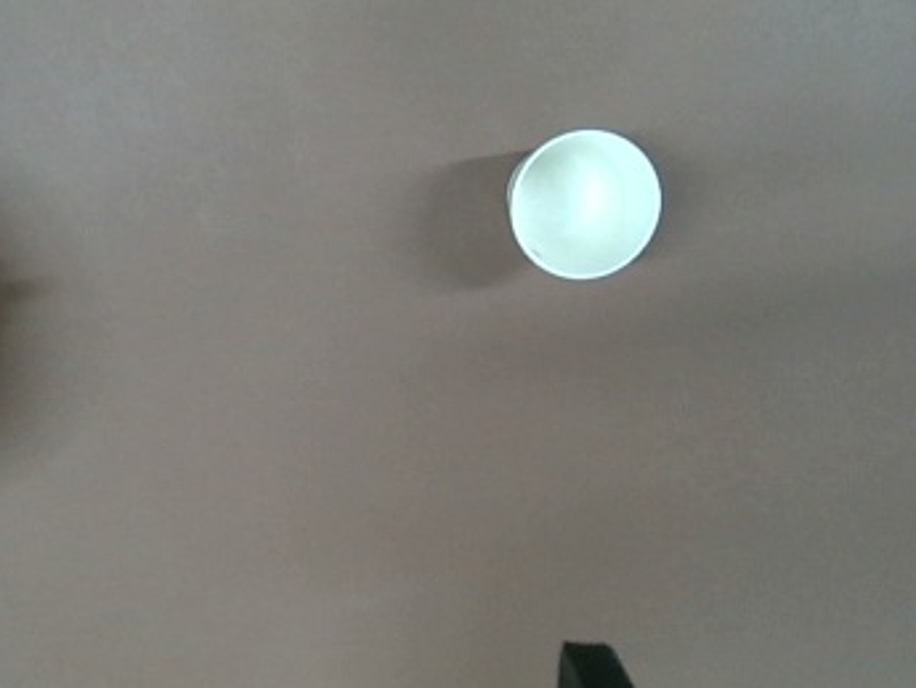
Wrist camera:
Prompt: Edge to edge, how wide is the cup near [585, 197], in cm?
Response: 7.7 centimeters

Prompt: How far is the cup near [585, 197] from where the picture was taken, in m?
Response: 0.565 meters

